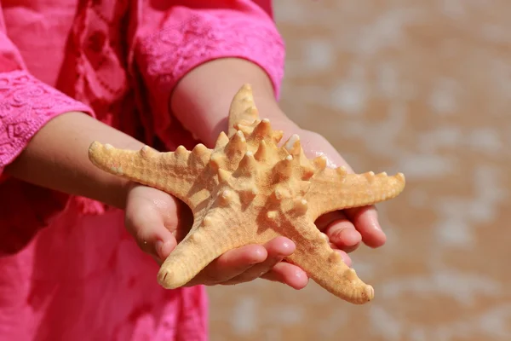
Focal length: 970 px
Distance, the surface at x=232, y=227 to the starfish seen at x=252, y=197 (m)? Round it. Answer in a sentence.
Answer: Measured in 3D, the distance from the surface at x=232, y=227 to the starfish seen at x=252, y=197 is 0.02 metres.
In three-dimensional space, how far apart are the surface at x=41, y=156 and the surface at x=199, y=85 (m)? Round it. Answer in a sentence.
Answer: A string stretched from the surface at x=41, y=156 to the surface at x=199, y=85 would measure 0.13 metres.
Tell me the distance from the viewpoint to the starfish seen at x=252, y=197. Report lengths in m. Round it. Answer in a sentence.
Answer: From the viewpoint of this photo, the starfish seen at x=252, y=197 is 0.56 metres away.
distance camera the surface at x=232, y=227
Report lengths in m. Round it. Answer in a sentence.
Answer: The z-distance from the camera to the surface at x=232, y=227 is 0.55 metres.
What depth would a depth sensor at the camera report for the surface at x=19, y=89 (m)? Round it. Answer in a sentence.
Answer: From the lens, the surface at x=19, y=89 is about 0.59 metres away.
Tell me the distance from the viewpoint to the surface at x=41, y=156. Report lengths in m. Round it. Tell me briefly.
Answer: The camera depth at the surface at x=41, y=156 is 0.60 metres.
